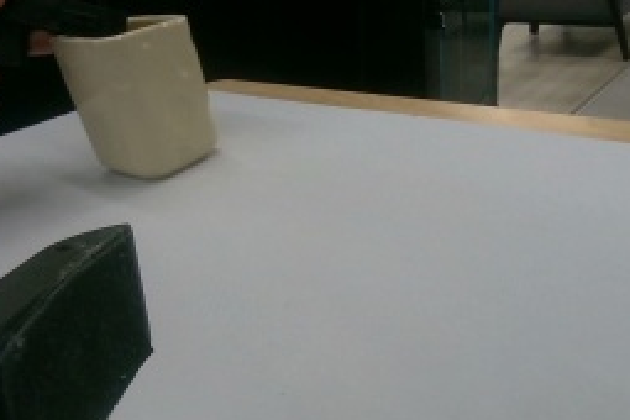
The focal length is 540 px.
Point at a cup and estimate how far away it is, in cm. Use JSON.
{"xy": [132, 72], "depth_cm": 37.7}
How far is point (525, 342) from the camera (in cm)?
22.9
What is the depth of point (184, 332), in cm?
26.2
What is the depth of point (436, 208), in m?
0.337
